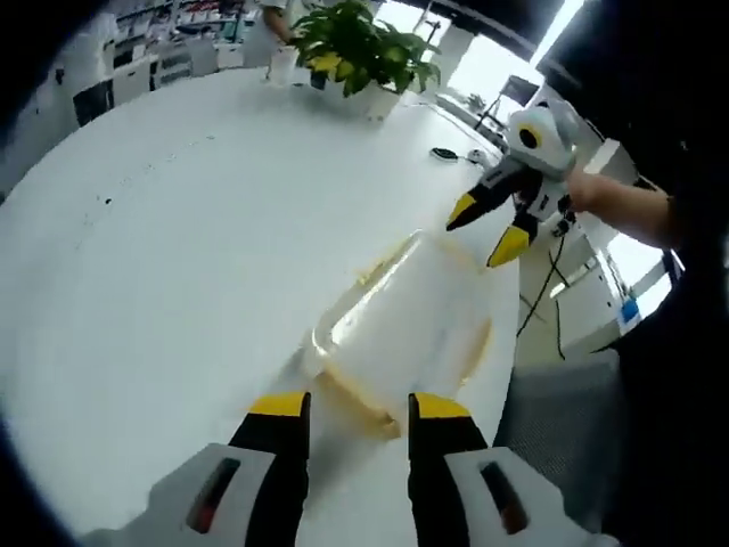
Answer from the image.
depth separation the white table at 171,251 to point 174,179 - 2 inches
